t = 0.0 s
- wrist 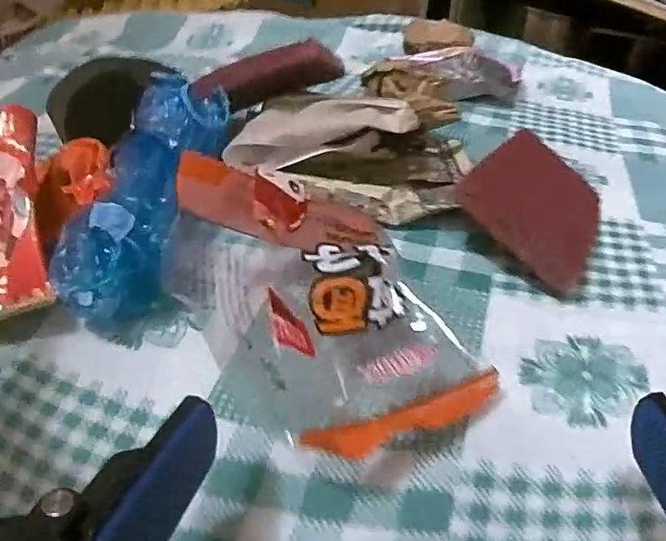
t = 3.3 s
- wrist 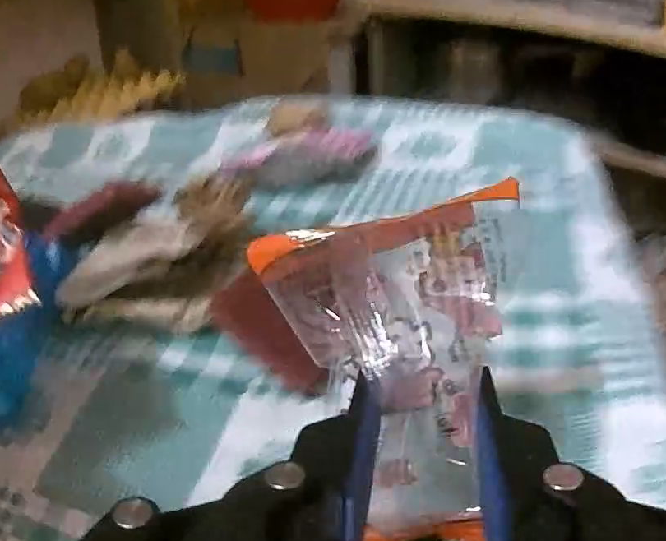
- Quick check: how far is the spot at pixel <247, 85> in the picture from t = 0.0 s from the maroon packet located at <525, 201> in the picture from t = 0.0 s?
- approx. 14.2 centimeters
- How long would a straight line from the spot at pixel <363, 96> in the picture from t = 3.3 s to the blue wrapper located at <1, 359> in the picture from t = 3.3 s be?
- approx. 75.2 centimeters
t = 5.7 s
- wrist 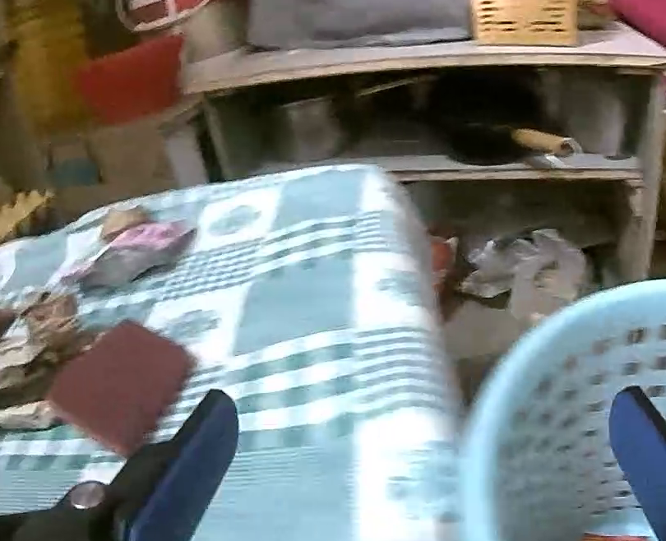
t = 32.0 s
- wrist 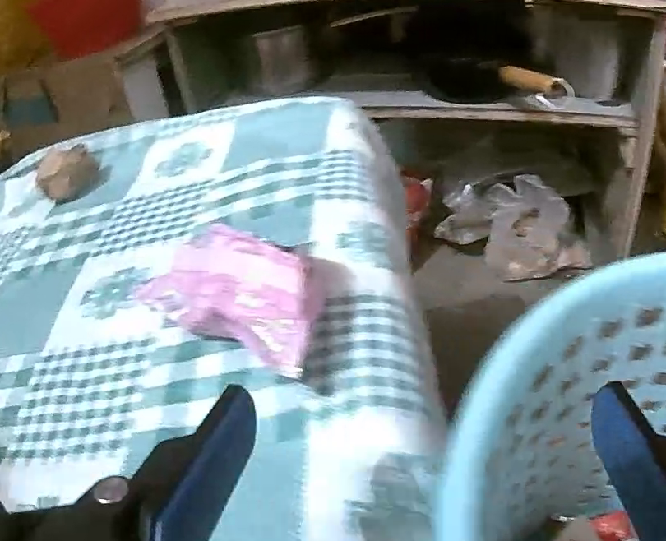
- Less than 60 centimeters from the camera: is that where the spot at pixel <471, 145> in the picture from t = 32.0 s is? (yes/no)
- no
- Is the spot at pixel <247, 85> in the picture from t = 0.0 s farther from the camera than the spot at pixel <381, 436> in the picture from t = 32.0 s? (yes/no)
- yes
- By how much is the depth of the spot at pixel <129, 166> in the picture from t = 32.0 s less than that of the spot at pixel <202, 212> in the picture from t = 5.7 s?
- 8.3 centimeters
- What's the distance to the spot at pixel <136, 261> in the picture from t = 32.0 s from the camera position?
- approx. 30.2 centimeters
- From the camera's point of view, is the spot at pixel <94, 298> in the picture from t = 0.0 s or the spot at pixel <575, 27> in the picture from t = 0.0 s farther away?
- the spot at pixel <575, 27> in the picture from t = 0.0 s
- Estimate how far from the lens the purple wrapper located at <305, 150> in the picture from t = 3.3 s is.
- approx. 36.2 centimeters
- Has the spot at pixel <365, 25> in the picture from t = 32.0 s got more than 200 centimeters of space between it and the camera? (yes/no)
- no
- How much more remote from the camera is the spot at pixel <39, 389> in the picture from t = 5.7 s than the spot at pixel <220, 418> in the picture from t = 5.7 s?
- approx. 18.5 centimeters
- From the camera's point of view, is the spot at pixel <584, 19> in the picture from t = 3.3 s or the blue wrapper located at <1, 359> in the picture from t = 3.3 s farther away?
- the spot at pixel <584, 19> in the picture from t = 3.3 s
